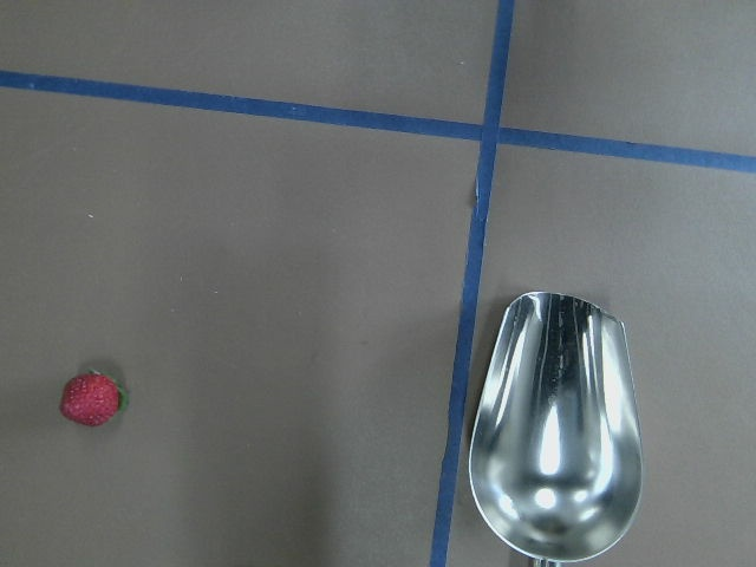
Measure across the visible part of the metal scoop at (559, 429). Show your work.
Real size ~ 9.7 cm
Endpoints: (473, 429), (639, 429)
Apparent size = 639 - 473 = 166 px
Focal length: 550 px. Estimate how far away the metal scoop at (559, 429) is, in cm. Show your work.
Distance from the camera = focal length * real size / apparent size = 550 * 9.7 / 166 = 32.1 cm
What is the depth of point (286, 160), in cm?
33.6
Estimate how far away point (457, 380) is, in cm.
33.8
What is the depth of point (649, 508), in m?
0.34
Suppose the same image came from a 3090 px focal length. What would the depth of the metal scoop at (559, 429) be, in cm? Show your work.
Distance from the camera = focal length * real size / apparent size = 3090 * 9.7 / 166 = 180.6 cm
